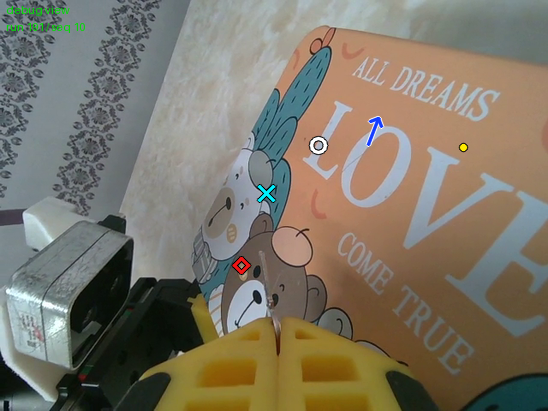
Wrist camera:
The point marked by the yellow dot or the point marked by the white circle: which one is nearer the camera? The point marked by the yellow dot
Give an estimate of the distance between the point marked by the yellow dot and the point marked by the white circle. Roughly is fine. 5 cm
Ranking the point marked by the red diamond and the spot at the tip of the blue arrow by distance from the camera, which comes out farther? The point marked by the red diamond
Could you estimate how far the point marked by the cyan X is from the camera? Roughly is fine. 13 cm
